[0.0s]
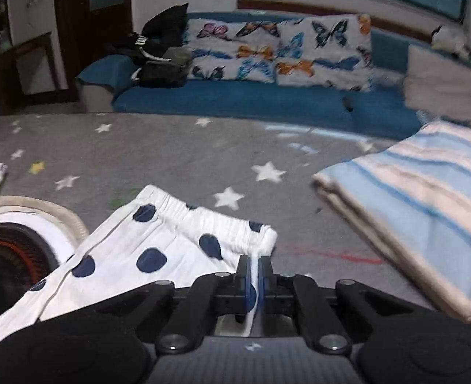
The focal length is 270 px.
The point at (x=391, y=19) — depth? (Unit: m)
1.68
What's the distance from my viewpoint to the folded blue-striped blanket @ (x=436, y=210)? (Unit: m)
0.16
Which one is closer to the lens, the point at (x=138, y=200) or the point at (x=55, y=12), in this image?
point at (x=138, y=200)
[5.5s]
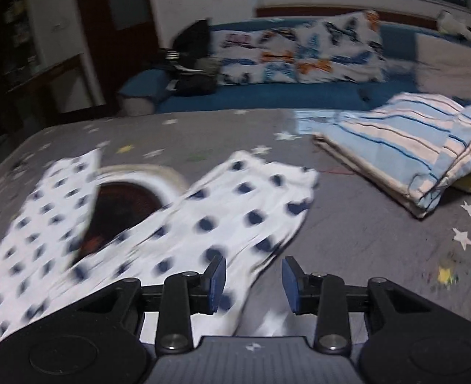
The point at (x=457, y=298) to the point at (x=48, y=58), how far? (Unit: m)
3.68
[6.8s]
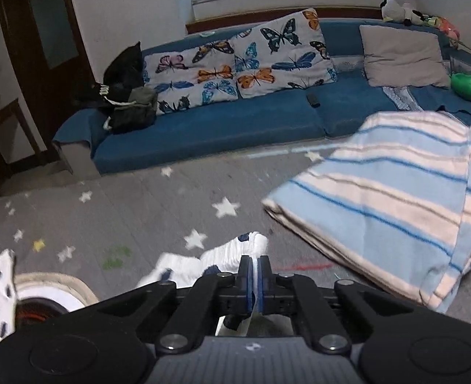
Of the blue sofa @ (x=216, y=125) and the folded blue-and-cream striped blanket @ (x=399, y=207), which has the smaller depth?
folded blue-and-cream striped blanket
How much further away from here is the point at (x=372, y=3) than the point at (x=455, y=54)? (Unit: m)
0.52
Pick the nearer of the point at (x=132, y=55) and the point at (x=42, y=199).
point at (x=42, y=199)
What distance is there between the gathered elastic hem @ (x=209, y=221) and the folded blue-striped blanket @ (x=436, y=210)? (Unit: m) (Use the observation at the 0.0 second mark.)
0.17
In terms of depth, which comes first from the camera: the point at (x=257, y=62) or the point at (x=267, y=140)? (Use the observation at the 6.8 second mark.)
point at (x=267, y=140)
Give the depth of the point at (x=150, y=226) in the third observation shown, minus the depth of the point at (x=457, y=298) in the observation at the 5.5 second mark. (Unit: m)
0.13
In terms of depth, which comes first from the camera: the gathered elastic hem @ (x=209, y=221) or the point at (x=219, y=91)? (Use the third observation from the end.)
gathered elastic hem @ (x=209, y=221)
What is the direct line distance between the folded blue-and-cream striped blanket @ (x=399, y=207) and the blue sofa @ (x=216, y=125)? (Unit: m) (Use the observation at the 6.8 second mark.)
1.14
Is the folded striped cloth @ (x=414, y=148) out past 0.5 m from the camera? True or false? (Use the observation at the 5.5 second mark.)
False.
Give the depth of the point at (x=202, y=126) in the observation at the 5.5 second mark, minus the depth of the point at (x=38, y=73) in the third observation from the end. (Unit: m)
-1.71
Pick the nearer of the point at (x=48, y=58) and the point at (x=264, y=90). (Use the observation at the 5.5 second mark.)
point at (x=264, y=90)
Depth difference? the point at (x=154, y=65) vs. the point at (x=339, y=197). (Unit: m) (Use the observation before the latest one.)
1.25
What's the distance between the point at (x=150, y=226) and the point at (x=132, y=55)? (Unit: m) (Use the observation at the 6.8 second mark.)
1.70
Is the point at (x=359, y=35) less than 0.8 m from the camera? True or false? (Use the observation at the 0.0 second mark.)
False.
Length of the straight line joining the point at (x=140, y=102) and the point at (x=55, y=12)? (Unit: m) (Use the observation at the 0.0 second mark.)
1.84
